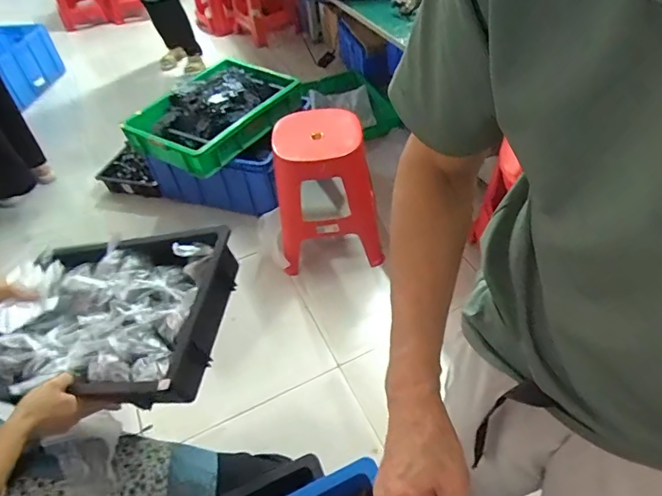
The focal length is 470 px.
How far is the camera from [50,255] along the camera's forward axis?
945 millimetres

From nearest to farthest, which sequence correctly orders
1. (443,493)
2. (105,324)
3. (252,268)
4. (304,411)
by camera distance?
(443,493), (105,324), (304,411), (252,268)

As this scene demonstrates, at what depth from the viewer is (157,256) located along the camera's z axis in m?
0.91

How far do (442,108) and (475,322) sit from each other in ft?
0.85

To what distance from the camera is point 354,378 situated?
1.45 meters

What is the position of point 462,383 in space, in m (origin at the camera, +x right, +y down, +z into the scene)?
(0.168, 0.173, 0.598)

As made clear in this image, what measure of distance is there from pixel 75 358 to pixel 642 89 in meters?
0.83

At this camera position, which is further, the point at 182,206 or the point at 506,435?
the point at 182,206

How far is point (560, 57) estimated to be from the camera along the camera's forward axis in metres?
0.24

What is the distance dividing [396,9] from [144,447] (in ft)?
4.32

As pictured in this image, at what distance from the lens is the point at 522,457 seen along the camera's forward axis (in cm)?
53.8

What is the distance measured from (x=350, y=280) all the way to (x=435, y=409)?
1.29m

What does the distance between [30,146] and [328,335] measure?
56.09 inches

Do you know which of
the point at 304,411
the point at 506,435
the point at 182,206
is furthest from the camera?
the point at 182,206

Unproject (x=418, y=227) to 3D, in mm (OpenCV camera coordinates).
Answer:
(81, -19, 434)

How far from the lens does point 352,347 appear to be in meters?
1.49

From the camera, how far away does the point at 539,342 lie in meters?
0.43

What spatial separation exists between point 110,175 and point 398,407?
1892mm

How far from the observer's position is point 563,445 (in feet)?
1.57

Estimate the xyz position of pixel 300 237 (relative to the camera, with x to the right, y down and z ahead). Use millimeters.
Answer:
(-102, -36, 1634)

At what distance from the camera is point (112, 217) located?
1.97m

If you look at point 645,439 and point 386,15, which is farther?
point 386,15

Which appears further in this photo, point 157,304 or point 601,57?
point 157,304
